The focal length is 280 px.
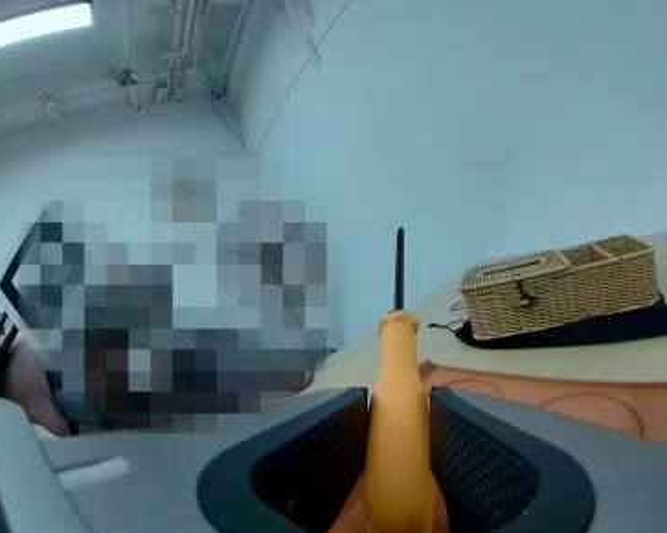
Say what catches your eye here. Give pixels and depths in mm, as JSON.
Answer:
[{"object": "handle", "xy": [397, 418], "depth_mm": 99}]

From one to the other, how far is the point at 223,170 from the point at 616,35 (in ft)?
10.576

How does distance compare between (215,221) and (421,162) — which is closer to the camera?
(421,162)

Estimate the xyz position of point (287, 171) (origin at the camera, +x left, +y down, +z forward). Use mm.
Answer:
(372, -724, 2124)

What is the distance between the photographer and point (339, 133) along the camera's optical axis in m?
1.423

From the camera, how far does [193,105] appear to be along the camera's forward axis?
9.123 feet

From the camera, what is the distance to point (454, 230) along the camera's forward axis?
0.997 metres

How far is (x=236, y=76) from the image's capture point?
2.517m

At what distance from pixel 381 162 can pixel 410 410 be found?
49.81 inches

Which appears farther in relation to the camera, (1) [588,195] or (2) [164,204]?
(2) [164,204]

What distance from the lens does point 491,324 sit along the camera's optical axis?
378 mm

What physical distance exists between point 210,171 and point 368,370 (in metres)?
2.977

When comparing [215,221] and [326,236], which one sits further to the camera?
[215,221]

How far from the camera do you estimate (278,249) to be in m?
2.062

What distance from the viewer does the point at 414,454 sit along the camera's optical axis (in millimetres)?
91

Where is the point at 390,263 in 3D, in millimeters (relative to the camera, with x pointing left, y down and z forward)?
(-294, -14, 1424)

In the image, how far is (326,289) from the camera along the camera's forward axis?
224.7 cm

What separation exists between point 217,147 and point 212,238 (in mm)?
977
